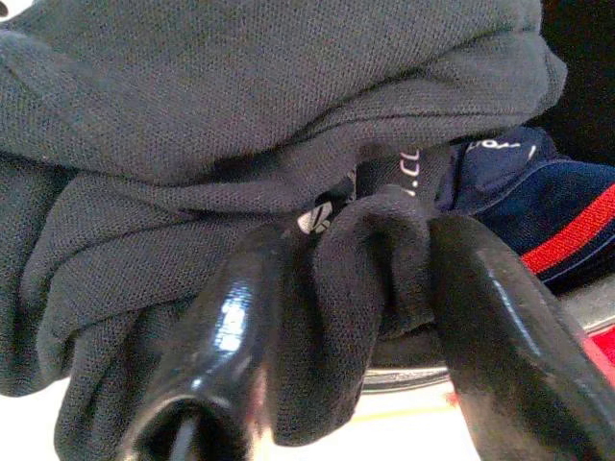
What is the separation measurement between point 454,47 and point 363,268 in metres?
0.05

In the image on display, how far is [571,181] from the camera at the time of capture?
0.14m

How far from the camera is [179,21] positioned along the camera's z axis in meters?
0.08

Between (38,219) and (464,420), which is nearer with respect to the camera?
(464,420)

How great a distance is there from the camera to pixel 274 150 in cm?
9.4

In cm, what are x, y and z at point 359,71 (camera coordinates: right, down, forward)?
(1.2, -3.3, 8.3)

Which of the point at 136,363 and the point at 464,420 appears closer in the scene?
the point at 464,420

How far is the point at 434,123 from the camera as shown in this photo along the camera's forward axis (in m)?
0.09

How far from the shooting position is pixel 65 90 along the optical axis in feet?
0.28

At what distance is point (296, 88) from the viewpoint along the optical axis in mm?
82

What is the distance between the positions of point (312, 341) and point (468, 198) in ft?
0.40

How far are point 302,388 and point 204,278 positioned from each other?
3.4 centimetres

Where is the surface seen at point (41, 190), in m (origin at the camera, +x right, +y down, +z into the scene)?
(-0.067, -0.009, 0.099)

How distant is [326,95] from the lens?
0.08 meters

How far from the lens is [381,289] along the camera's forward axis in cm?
8.8

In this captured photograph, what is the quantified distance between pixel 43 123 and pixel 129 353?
0.06m

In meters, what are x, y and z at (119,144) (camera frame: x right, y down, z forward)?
(-0.039, -0.017, 0.083)

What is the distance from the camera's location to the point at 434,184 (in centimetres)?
11.5

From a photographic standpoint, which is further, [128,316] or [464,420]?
[128,316]

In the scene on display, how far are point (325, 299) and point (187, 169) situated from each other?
0.04 meters
